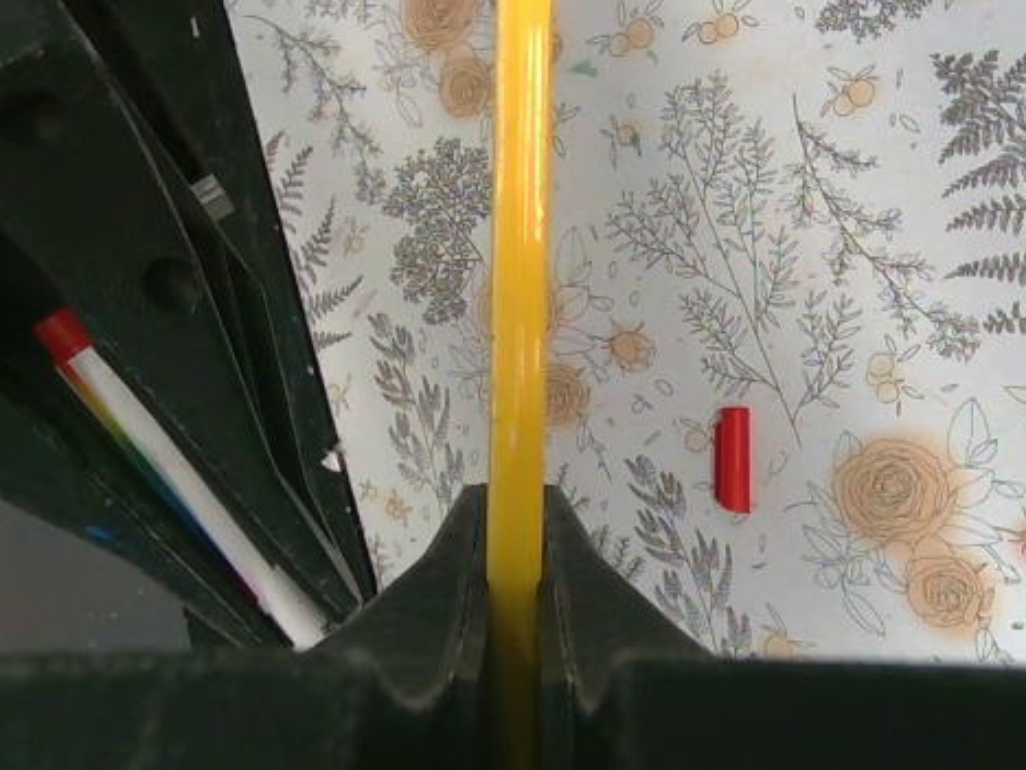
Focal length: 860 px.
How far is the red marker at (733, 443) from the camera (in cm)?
33.9
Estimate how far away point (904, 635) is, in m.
0.326
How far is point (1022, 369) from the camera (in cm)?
31.0
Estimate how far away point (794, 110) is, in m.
0.339
